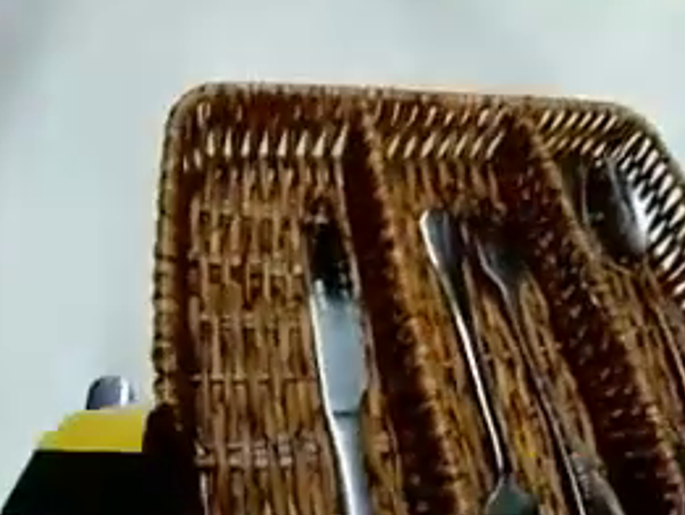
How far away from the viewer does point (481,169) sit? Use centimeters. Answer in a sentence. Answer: The camera sees point (481,169) at a depth of 29.2cm.
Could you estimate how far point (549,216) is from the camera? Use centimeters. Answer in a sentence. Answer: In this image, the depth of point (549,216) is roughly 24.3cm.
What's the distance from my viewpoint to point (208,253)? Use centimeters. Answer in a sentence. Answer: Along the camera's viewing axis, point (208,253) is 24.2cm out.
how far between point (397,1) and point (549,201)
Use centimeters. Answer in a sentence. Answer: Taking depth into account, point (397,1) and point (549,201) are 23.0cm apart.
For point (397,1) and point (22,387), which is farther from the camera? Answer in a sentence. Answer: Of point (397,1) and point (22,387), the one sitting further away is point (397,1).
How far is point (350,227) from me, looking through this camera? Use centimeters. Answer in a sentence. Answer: In this image, the depth of point (350,227) is roughly 25.6cm.
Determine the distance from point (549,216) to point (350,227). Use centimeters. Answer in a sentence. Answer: The distance of point (549,216) from point (350,227) is about 9.2cm.
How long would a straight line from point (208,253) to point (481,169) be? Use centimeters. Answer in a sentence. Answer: The real-world distance between point (208,253) and point (481,169) is approximately 15.1cm.
